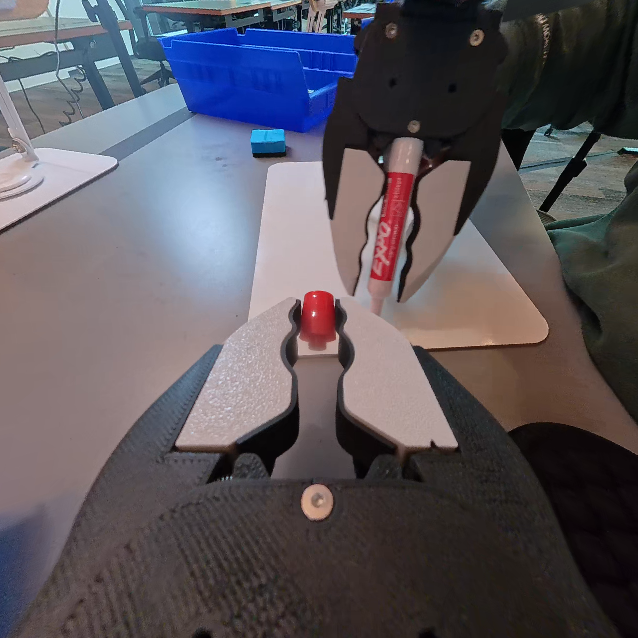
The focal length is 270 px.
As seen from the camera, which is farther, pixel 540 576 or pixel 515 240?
pixel 515 240

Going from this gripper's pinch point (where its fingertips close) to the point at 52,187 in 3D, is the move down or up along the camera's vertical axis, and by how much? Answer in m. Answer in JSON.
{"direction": "up", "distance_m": 0.154}

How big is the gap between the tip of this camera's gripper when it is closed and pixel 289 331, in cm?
4.6

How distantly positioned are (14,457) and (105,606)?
18.1 centimetres

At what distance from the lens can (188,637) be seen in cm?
3.6

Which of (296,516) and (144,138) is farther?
(144,138)

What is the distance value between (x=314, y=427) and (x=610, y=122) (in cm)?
40.5

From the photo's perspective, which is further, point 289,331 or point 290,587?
point 289,331

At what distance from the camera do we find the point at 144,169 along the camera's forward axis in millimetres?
373

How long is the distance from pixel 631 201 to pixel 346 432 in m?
0.329

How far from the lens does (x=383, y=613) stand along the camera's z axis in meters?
0.038

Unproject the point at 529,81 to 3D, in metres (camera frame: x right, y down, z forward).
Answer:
(0.165, -0.187, 0.211)

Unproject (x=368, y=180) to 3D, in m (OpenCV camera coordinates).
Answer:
(0.030, -0.084, 0.162)

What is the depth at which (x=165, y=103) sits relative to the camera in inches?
22.74

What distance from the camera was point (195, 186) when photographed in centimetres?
34.6

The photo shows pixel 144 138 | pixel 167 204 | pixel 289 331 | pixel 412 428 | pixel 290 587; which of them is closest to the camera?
pixel 290 587

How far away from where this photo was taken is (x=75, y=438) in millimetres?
155

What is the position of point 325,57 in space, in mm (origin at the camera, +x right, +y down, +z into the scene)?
(13, -520, 533)

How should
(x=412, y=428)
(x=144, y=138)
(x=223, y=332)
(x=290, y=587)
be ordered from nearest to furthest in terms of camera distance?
1. (x=290, y=587)
2. (x=412, y=428)
3. (x=223, y=332)
4. (x=144, y=138)

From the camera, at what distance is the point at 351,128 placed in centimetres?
15.3

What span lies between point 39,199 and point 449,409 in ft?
1.531

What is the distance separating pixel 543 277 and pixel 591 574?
0.709ft

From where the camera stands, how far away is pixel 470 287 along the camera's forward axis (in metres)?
0.233

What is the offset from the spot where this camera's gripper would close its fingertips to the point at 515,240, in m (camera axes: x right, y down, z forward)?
(0.203, -0.072, 0.132)

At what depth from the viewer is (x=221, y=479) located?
0.203ft

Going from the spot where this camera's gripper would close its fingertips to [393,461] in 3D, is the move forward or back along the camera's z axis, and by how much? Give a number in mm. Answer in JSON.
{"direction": "back", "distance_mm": 85}

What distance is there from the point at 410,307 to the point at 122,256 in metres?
0.272
